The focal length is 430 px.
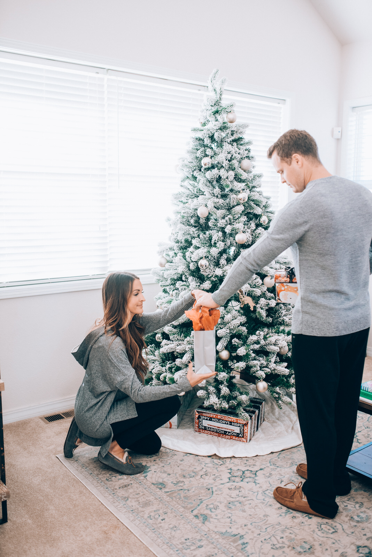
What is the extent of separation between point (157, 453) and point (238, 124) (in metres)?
1.94

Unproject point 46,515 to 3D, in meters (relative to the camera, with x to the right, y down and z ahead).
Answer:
(-0.59, 1.00, 1.84)

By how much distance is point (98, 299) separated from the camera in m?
3.08

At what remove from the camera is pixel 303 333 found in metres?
1.65

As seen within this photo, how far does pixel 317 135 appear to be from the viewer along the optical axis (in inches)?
163

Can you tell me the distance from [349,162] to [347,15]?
1273 millimetres

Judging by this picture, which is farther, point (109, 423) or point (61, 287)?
point (61, 287)

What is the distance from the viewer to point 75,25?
2766 millimetres

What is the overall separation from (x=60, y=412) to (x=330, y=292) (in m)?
2.11

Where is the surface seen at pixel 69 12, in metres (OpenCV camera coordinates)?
(-0.74, -1.68, 2.73)

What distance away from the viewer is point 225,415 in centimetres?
248

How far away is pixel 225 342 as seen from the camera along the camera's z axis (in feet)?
7.96

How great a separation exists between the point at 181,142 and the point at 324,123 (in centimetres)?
166

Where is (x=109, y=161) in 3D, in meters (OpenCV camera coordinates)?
(-0.54, -0.82, 3.05)

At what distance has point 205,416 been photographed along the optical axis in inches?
99.7

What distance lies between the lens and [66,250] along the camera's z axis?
294cm

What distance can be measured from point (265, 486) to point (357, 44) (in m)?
3.94

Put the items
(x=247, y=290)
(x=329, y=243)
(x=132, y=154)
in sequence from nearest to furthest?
(x=329, y=243), (x=247, y=290), (x=132, y=154)

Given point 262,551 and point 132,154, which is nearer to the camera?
point 262,551

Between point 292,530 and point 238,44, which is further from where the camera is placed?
point 238,44

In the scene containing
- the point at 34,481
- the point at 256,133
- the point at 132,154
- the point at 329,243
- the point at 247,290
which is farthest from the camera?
the point at 256,133

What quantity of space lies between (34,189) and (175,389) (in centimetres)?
161

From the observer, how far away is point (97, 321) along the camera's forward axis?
2.39m
